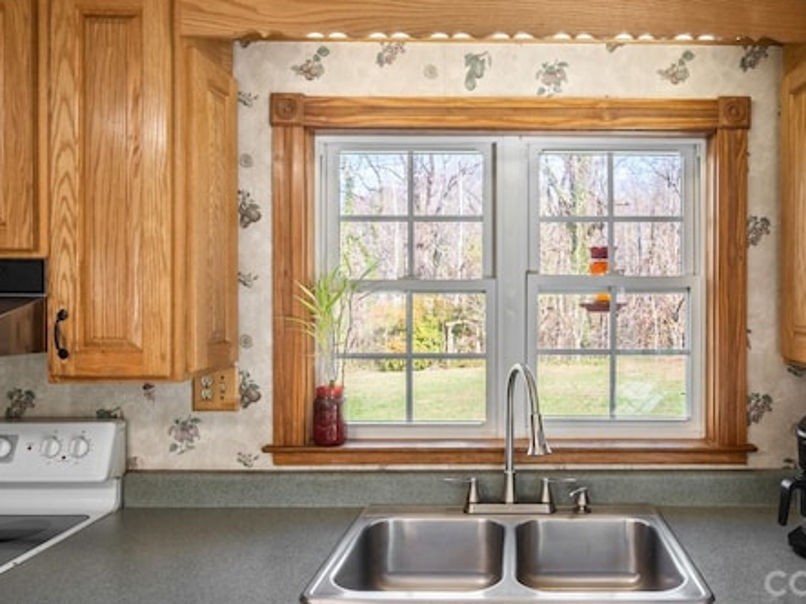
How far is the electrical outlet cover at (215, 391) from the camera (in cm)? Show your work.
Opposite edges: (191, 388), (239, 388)
Actual size ~ 13.2 cm
Size in the image = 239 - 191 = 48 px
Focal length ~ 830 px
Distance = focal length * actual size / size in the image = 830 * 13.2 / 48 = 228.2 cm
